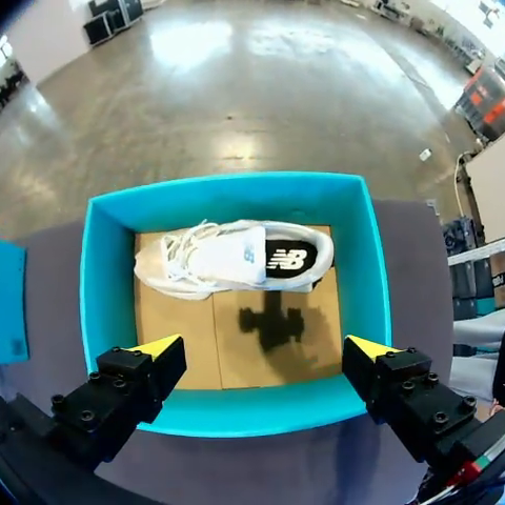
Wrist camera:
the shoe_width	3.1 inches
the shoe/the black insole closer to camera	the shoe
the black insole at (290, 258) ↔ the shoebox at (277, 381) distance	8.0 inches
